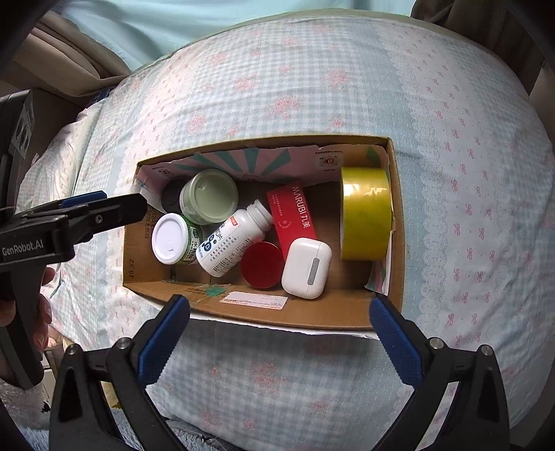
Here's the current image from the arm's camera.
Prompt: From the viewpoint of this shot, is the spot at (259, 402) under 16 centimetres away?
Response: nope

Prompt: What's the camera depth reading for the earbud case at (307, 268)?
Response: about 20.2 centimetres

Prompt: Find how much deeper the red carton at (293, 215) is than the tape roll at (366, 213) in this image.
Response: about 6.7 centimetres

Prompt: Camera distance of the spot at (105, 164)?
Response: about 42.8 centimetres

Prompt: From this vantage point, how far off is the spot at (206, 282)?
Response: about 29.5 centimetres

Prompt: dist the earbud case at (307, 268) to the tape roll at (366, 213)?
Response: about 7.6 centimetres

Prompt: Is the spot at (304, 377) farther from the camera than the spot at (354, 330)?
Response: yep

